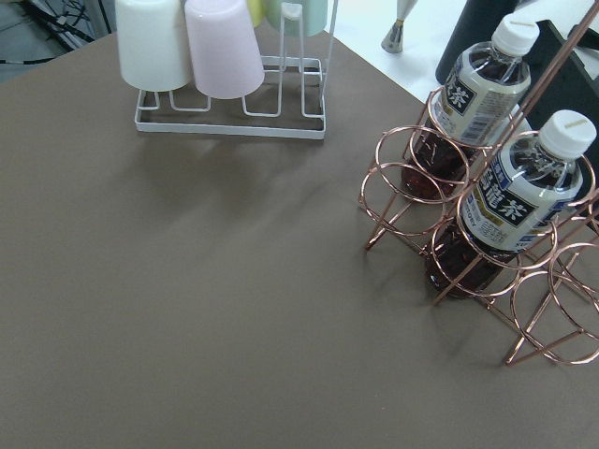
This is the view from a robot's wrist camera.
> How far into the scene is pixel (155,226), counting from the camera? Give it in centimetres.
Approx. 45.6 cm
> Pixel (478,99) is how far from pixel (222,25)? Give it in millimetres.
Approx. 233 mm
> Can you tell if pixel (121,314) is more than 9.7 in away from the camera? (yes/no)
Yes
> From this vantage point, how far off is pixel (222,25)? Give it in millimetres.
Approx. 389 mm
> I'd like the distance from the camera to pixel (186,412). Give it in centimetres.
Approx. 37.0 cm
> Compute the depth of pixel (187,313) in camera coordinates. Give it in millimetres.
Approx. 413 mm
